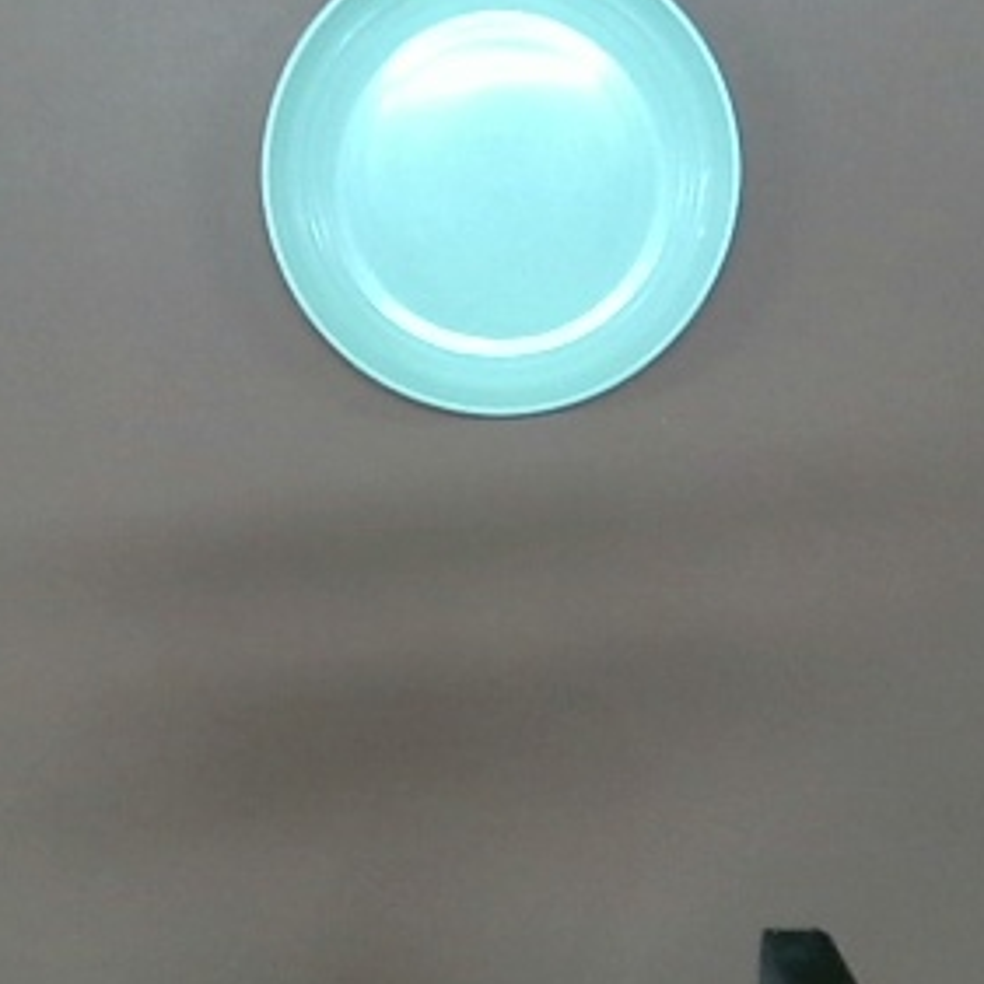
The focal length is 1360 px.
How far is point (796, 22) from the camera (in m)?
0.576
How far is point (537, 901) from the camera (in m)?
0.649
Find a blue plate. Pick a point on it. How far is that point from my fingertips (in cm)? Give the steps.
Where the fingertips would meet: pixel (363, 959), depth ≈ 16.4 cm
Blue plate: pixel (502, 141), depth ≈ 57.8 cm
Forward = object depth − fingertip depth = 57.8 − 16.4 = 41.4 cm
Right of the fingertips ≈ 3.3 cm
Down from the fingertips ≈ -19.2 cm
Straight-line distance = √(forward² + right² + down²) = √(41.4² + 3.3² + (-19.2)²) = 45.8 cm
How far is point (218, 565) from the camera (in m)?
0.615
